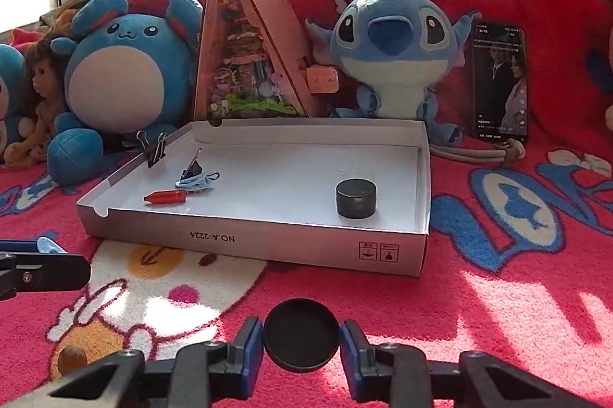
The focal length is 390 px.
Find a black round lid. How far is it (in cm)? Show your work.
Pixel: (301, 334)
Endpoints: (301, 298), (301, 373)
Size in pixels = 373 - 298 = 75 px
Physical size: about 2.9 cm
Distance = focal length * physical size / size in pixels = 390 * 2.9 / 75 = 15.1 cm
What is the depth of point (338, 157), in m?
0.41
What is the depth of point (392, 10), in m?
0.35
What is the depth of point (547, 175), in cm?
34.9
